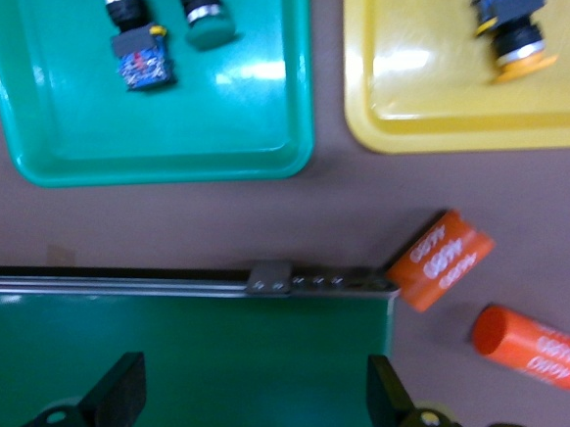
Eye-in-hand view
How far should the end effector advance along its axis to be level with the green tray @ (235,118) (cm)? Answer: 16.8
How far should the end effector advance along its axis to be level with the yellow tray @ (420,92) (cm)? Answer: 15.2
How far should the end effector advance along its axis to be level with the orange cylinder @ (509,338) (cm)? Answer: 14.1
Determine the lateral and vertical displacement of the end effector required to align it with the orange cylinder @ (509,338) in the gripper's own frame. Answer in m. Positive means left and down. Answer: -0.199, 0.050
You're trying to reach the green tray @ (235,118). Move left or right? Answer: left
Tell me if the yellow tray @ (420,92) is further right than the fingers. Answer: yes
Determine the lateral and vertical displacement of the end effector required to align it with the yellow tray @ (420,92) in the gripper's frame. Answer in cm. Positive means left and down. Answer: -12.0, -14.9
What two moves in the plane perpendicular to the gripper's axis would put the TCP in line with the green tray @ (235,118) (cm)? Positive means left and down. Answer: 2.8, -13.2
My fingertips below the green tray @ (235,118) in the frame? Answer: yes
